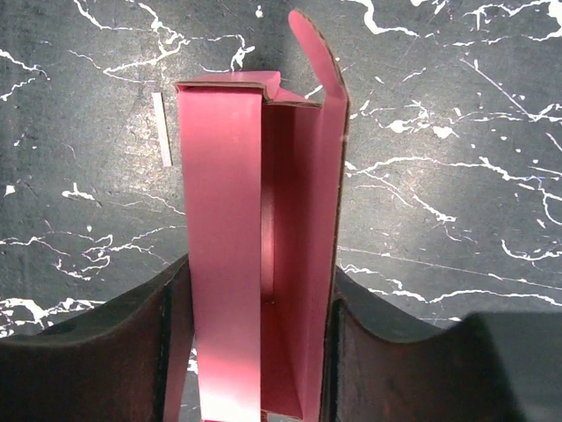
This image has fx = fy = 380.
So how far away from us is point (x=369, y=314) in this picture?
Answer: 8.3 cm.
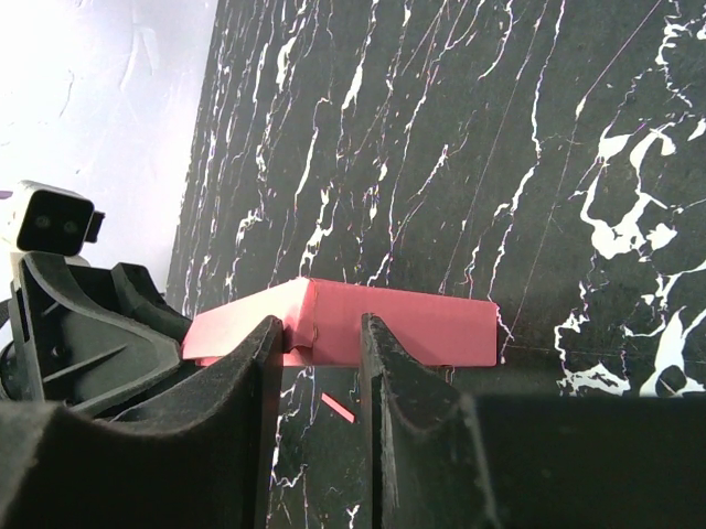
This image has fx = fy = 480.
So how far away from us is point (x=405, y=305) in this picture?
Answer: 15.9 cm.
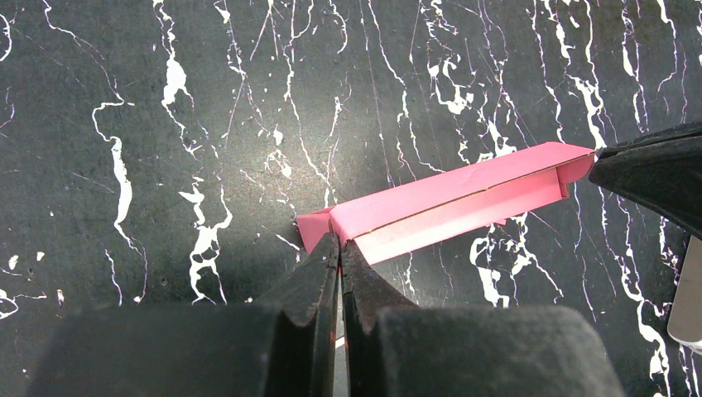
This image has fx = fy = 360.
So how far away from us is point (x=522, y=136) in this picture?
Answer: 27.7 cm.
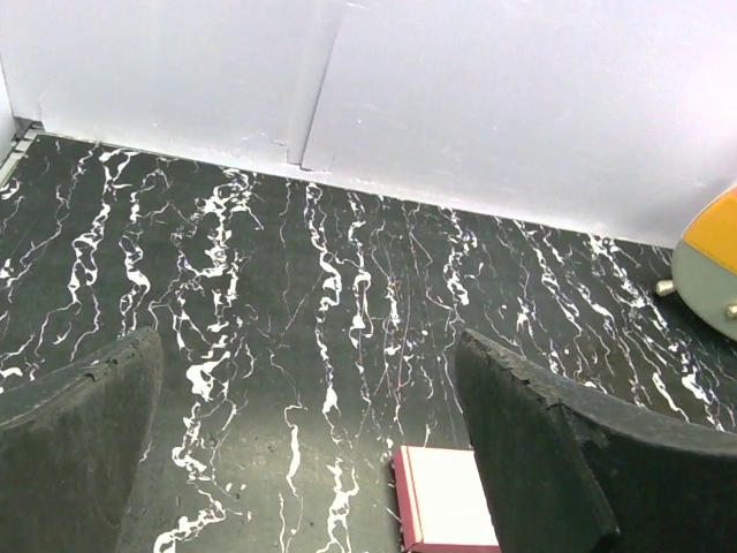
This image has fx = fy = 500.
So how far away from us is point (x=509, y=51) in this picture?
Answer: 65.4 cm.
